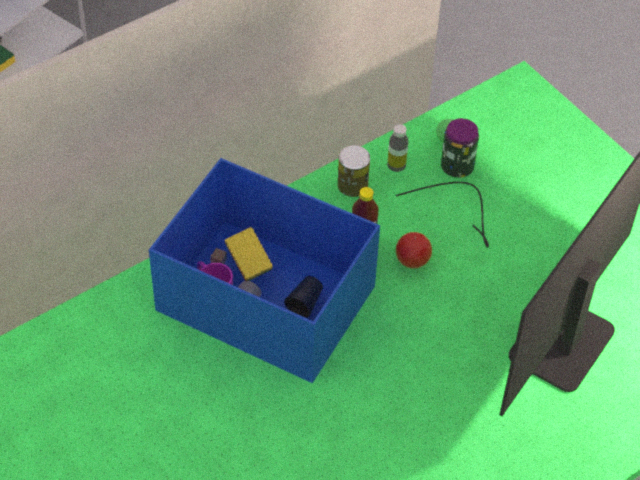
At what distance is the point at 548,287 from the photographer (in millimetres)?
2782

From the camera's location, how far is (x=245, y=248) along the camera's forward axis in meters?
3.246

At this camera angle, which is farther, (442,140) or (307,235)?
(442,140)

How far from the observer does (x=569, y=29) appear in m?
4.978

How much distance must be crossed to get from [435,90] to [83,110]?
1.663 m

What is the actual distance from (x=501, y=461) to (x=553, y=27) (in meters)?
2.321

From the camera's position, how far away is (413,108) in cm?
429.2

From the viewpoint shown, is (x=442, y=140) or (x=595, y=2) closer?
(x=442, y=140)

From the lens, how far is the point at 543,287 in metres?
2.751

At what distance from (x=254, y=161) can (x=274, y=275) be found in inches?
28.61

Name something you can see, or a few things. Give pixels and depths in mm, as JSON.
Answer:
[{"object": "bottle", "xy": [398, 149], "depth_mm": 3466}, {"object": "jar", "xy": [460, 148], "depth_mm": 3433}]

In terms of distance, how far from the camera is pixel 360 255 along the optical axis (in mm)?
3088

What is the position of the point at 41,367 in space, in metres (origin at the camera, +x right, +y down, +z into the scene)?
(-0.604, 0.277, 3.155)

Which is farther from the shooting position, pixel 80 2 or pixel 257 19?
pixel 80 2

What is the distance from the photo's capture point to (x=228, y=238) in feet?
10.664

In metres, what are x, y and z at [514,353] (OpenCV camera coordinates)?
(0.377, 0.220, 2.820)

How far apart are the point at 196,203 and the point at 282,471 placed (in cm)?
62.7

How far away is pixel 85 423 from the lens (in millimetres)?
3070
